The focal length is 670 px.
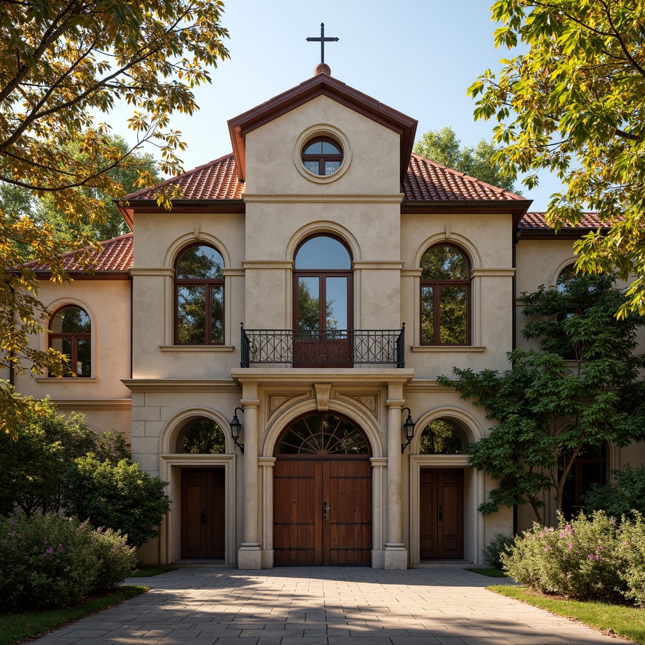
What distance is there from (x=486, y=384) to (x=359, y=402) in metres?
3.04

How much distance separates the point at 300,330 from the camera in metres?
15.7

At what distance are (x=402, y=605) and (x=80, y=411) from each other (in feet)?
34.7

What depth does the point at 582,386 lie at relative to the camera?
15242 millimetres

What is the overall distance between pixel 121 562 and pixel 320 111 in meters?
11.2

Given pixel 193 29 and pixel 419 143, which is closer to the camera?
pixel 193 29

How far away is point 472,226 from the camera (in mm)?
16922

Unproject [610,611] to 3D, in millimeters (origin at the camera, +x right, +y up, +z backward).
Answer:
(4081, -4089, -9461)

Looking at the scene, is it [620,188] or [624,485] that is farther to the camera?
[624,485]

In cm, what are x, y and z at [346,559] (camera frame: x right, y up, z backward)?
(57, -561, -1584)

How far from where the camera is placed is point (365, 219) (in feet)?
53.8

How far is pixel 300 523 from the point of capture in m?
15.9

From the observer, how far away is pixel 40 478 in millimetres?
14578

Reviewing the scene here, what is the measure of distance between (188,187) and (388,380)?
727cm

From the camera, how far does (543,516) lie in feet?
54.2

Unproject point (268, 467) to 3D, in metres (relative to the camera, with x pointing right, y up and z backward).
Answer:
(-1.28, -3.42, -15.83)

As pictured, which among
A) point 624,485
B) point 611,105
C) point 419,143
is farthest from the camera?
point 419,143

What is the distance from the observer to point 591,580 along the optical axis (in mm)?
10375

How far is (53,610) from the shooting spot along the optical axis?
9680 mm

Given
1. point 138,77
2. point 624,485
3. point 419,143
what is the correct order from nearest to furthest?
1. point 138,77
2. point 624,485
3. point 419,143

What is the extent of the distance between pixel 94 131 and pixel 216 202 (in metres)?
5.18

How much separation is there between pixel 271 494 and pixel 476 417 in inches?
207
